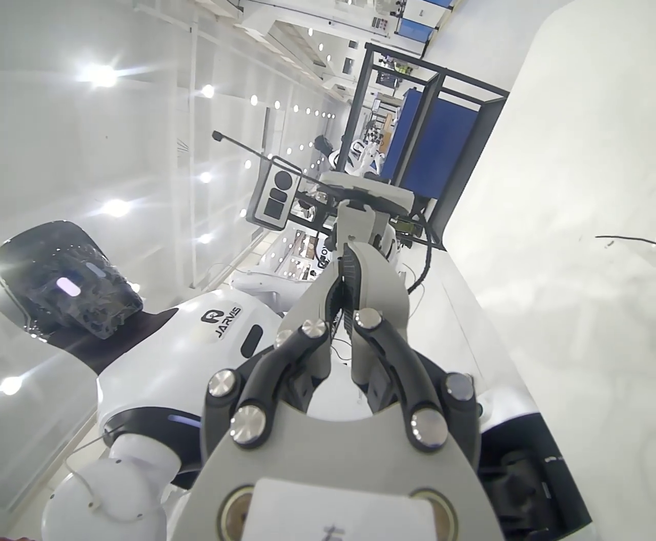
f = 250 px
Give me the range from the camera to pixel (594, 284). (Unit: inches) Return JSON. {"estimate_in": 10.7}
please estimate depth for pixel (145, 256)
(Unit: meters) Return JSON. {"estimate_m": 3.991}
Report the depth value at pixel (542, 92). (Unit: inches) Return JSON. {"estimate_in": 18.0}
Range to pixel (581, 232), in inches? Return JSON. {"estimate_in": 12.1}
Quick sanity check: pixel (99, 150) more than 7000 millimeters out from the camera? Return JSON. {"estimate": false}
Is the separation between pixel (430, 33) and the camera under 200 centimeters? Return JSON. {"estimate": false}
